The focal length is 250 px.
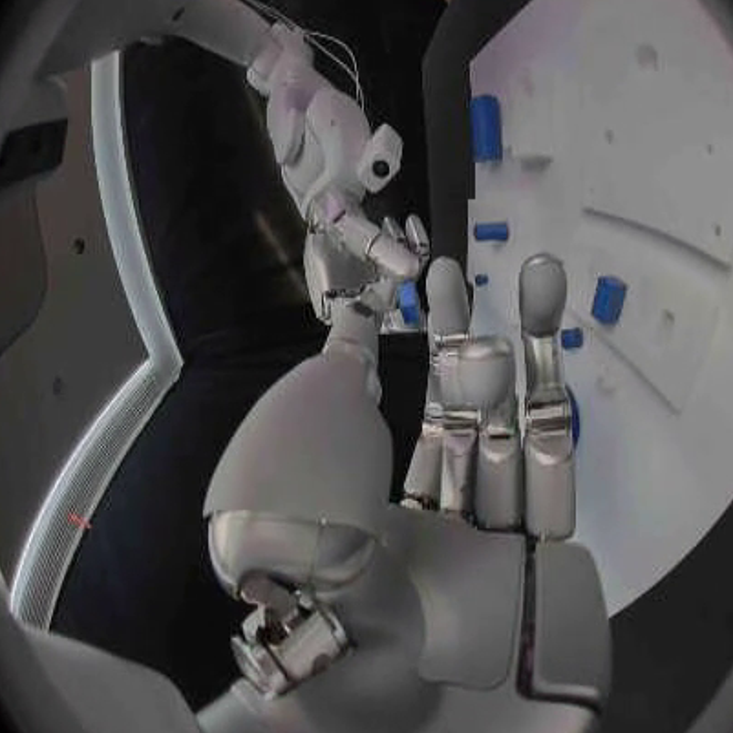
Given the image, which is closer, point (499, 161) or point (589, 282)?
point (589, 282)

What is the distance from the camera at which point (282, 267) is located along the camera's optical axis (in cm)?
130.8

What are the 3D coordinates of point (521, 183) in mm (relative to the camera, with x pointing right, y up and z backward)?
(156, 152, -194)

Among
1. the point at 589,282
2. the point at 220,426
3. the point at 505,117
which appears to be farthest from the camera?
the point at 220,426

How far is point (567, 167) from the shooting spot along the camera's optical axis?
126 millimetres

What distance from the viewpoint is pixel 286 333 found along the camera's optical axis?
61.28 inches

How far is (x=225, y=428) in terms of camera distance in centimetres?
117.4

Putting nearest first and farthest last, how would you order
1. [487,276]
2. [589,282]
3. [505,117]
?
1. [589,282]
2. [505,117]
3. [487,276]

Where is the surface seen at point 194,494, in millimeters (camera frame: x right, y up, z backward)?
(-793, -461, -927)

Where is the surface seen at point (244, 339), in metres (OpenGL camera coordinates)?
(-0.850, 0.149, -1.601)

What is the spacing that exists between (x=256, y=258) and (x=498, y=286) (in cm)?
133.7

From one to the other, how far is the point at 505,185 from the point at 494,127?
56 millimetres

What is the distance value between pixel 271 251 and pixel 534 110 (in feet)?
4.38

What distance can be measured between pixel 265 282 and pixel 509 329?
4.522 ft

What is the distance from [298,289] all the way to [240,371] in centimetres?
58.3

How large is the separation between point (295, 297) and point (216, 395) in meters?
0.69

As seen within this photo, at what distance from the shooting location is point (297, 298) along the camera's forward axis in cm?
141.7

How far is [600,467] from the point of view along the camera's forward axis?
0.13 m

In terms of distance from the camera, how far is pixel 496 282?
0.28m

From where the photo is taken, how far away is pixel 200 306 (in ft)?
4.73

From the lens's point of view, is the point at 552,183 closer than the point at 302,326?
Yes

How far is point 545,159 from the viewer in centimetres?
14.6

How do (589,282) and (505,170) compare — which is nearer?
(589,282)
